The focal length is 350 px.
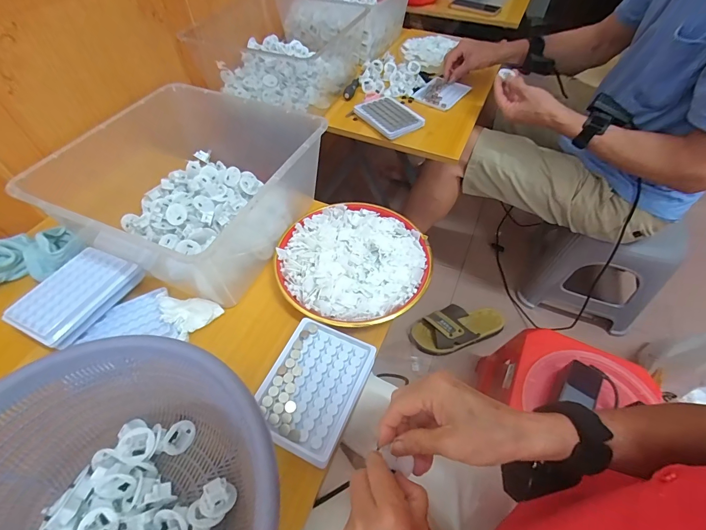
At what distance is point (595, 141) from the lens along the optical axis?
0.61m

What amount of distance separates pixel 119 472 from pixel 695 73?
890 mm

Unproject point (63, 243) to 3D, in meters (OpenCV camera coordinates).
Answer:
(-0.416, -0.031, 0.502)

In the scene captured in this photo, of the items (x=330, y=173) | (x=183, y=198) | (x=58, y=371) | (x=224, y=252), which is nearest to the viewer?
(x=58, y=371)

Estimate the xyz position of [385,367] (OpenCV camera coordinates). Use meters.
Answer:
(0.085, 0.269, 0.918)

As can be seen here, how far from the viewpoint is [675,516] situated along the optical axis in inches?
7.78

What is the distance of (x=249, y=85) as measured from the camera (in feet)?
2.54

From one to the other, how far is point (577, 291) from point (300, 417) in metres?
0.87

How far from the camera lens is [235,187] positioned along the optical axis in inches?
22.78

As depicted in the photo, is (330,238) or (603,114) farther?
(603,114)

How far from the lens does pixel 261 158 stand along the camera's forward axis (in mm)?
656

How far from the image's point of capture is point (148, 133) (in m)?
0.63

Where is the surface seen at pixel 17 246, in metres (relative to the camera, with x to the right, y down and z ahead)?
(-0.472, -0.026, 0.491)

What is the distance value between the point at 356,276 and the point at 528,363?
0.40 metres

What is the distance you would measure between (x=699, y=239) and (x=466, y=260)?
1015mm

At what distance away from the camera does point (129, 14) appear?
593mm

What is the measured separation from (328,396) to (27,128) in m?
0.59

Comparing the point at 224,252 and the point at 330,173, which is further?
the point at 330,173

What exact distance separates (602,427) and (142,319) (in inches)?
19.65

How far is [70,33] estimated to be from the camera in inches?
20.84

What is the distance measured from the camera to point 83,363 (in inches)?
12.75

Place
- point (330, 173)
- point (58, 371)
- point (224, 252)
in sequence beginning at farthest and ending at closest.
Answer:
1. point (330, 173)
2. point (224, 252)
3. point (58, 371)

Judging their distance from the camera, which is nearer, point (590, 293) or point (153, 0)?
point (153, 0)
